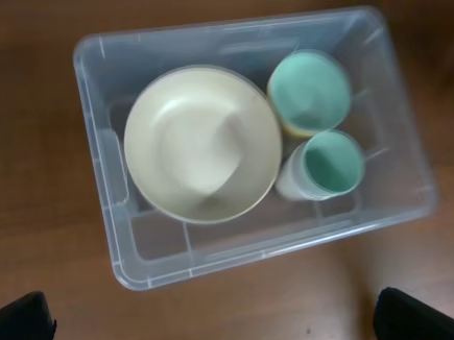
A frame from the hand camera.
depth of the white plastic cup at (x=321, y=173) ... 460 mm
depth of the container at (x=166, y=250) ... 474 mm
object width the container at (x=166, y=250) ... 274 mm
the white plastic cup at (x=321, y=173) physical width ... 79 mm
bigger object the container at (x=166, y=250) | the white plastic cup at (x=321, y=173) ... the container
